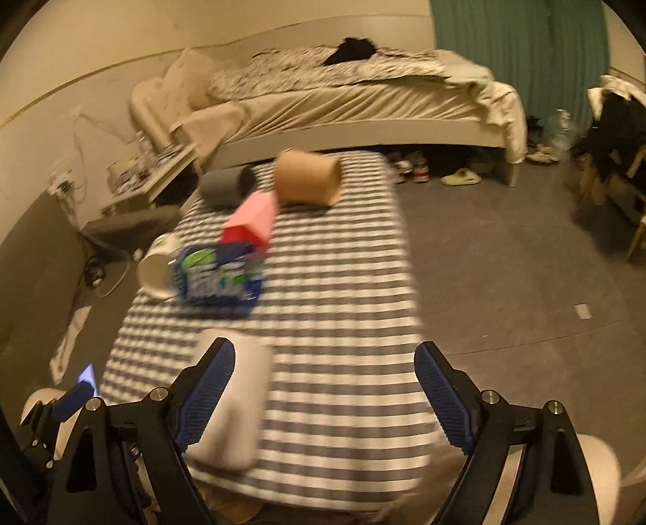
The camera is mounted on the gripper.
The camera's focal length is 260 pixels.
the spot at <158, 205> depth from viewpoint (inches) = 42
the spot at <299, 92> depth from viewpoint (inches) = 42
the spot at <449, 129> depth from viewpoint (inches) = 41
the spot at <448, 382> depth from viewpoint (inches) = 3
